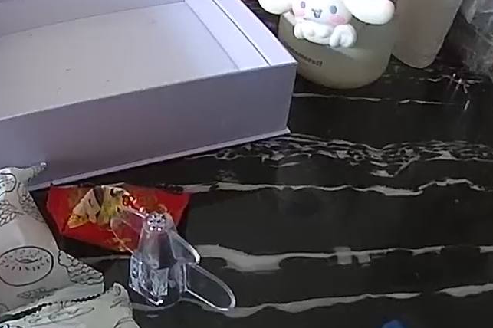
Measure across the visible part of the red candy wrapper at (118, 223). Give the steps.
Real size ≈ 3.7 cm
Endpoints: (118, 185), (118, 250)
Size in pixels = 250 − 185 = 65 px
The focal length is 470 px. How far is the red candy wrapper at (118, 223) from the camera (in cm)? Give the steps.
Depth = focal length × real size / size in pixels = 470 × 3.7 / 65 = 26.8 cm
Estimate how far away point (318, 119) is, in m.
0.34
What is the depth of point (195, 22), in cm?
43.5
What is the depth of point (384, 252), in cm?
25.8
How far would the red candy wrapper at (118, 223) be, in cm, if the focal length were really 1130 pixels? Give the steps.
Depth = focal length × real size / size in pixels = 1130 × 3.7 / 65 = 64.3 cm
